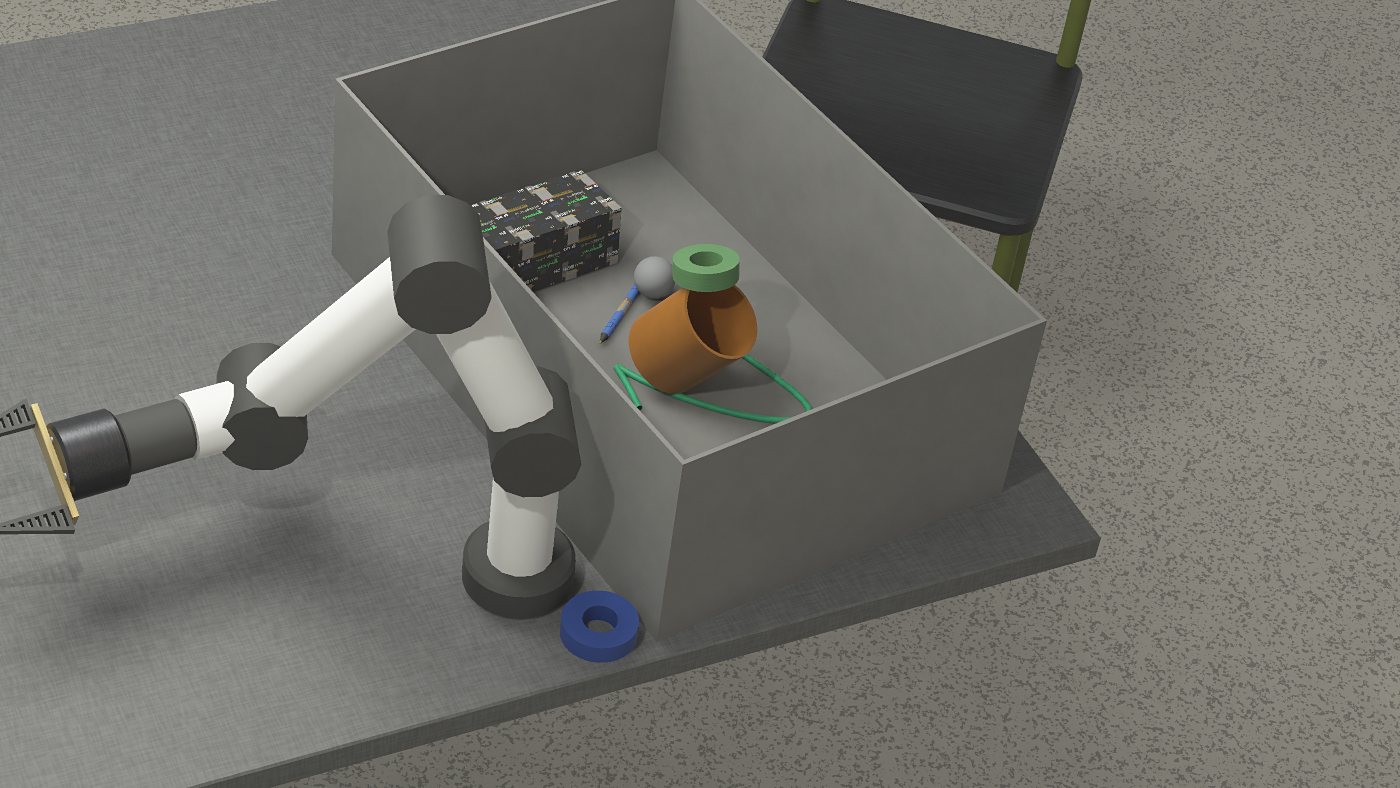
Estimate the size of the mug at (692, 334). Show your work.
Physical span ≈ 12.6 cm
Edges: (637, 368), (748, 300)
Apparent span = √((748 - 637)² + (368 - 300)²) = 130 px
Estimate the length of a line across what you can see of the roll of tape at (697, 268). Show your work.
Physical span ≈ 6.1 cm
Edges: (673, 268), (738, 268)
Apparent span = 738 - 673 = 65 px
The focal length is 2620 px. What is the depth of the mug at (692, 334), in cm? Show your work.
Depth = focal length × physical span / apparent span = 2620 × 12.6 / 130 = 253.9 cm
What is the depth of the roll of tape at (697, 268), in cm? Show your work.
Depth = focal length × physical span / apparent span = 2620 × 6.1 / 65 = 245.9 cm
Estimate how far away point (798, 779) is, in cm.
333.3
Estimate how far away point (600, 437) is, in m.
2.288
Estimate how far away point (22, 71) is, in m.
2.833
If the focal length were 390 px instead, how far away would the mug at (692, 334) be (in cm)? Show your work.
Depth = focal length × physical span / apparent span = 390 × 12.6 / 130 = 37.8 cm
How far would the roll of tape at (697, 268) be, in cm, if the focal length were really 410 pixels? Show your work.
Depth = focal length × physical span / apparent span = 410 × 6.1 / 65 = 38.5 cm
